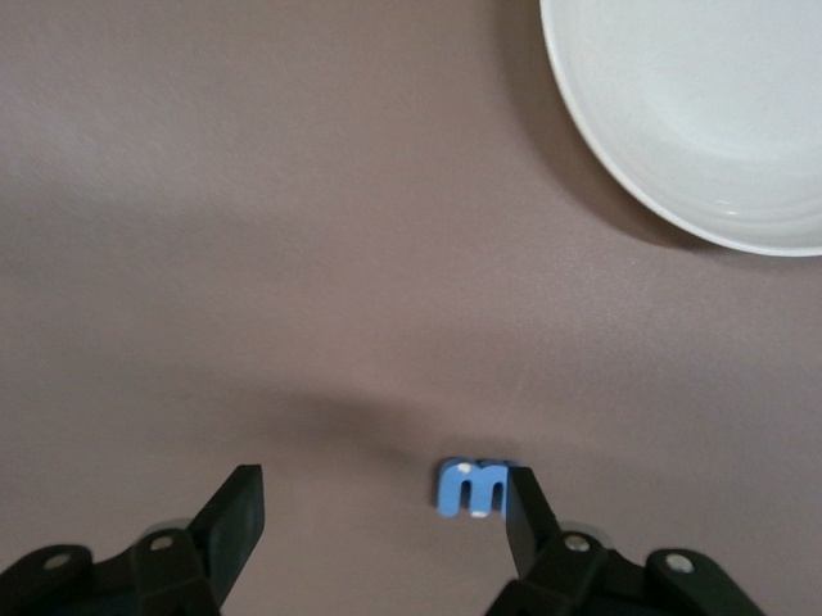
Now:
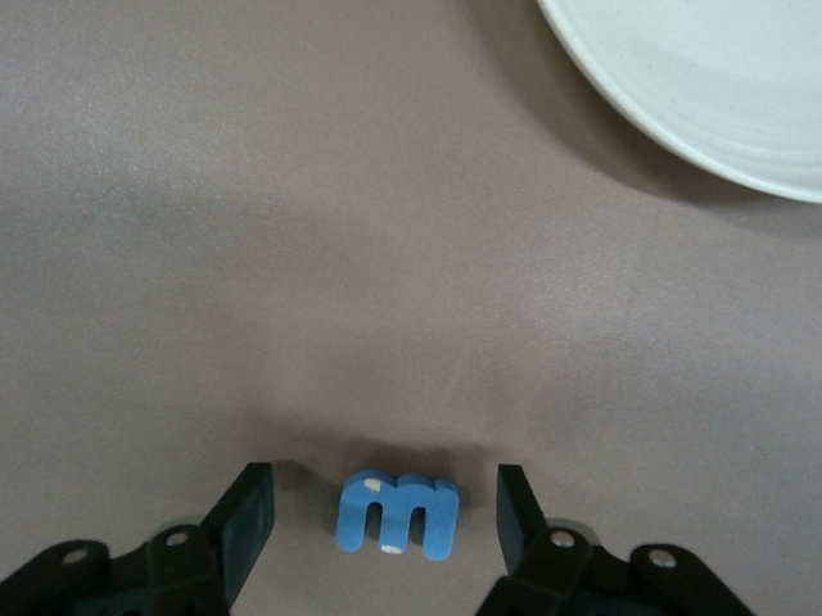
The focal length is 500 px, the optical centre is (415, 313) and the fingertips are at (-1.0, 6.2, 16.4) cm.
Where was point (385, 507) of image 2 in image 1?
[474, 483]
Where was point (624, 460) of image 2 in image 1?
[646, 442]
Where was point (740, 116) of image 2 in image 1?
[720, 187]
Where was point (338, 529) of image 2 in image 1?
[439, 501]
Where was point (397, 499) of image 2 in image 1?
[482, 477]
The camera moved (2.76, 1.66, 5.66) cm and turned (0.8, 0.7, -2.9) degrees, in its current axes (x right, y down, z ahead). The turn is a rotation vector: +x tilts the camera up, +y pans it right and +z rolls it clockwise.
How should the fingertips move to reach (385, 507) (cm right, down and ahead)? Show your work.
In image 1: (474, 483)
Lens distortion: small
Corrected for the turn = (474, 483) rotated by (-0.8, -0.7, 2.9) degrees = (459, 493)
Parallax in x = 459 − 385 = 74 px
Pixels from centre = 459 − 415 = 44 px
Depth = (focal length × move right − pixels from centre × move ahead) ÷ parallax = (500 × 2.76 − 44 × 5.66) ÷ 74 = (1380 − 249.04) ÷ 74 = 1130.96 ÷ 74 = 15.3 cm
Right of the camera = (x − centre x) × depth ÷ focal length = (385 − 415) × 15.3 ÷ 500 = -0.9 cm
Down from the camera = (y − centre y) × depth ÷ focal length = (507 − 313) × 15.3 ÷ 500 = 5.9 cm
From the fingertips = (right, down, depth) − fingertips = (-0.9, 5.9, 15.3) − (-1.0, 6.2, 16.4) = (0.1, -0.3, -1.1) cm
If I closed now, would that point be between the fingertips? yes
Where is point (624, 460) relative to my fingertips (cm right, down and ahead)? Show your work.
In image 1: (646, 442)
Lens distortion: small
Corrected for the turn = (646, 442) rotated by (-0.8, -0.7, 2.9) degrees = (633, 460)
Parallax in x = 633 − 624 = 9 px, too small to triangulate
Depth ≈ 16.2 cm
Right of the camera = (x − centre x) × depth ÷ focal length = (624 − 415) × 16.2 ÷ 500 = 6.8 cm
Down from the camera = (y − centre y) × depth ÷ focal length = (460 − 313) × 16.2 ÷ 500 = 4.8 cm
From the fingertips = (right, down, depth) − fingertips = (6.8, 4.8, 16.2) − (-1.0, 6.2, 16.4) = (7.8, -1.4, -0.2) cm
If I closed now, would that point be between the fingertips? no
